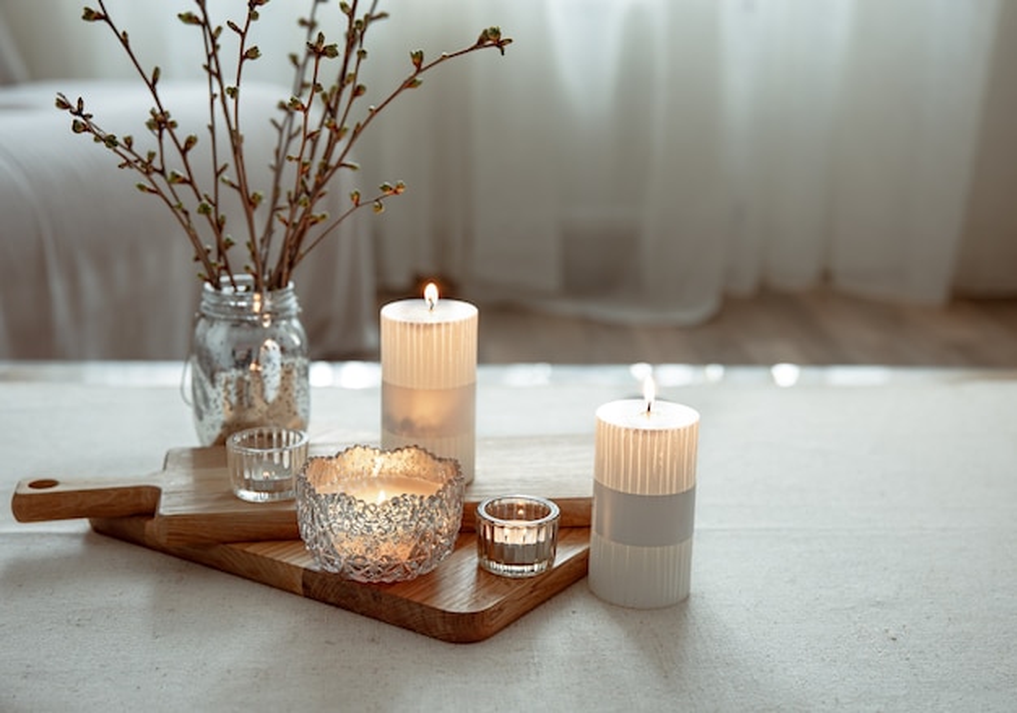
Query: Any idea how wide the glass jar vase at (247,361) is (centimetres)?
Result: 9.5 cm.
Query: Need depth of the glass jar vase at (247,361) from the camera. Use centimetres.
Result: 169.1 cm.
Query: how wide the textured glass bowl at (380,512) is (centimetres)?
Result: 11.3 cm.
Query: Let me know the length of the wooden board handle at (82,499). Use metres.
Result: 0.109 m.
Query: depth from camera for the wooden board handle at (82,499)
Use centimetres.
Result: 155.1 cm.
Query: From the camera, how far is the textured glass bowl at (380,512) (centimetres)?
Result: 142.7 cm.
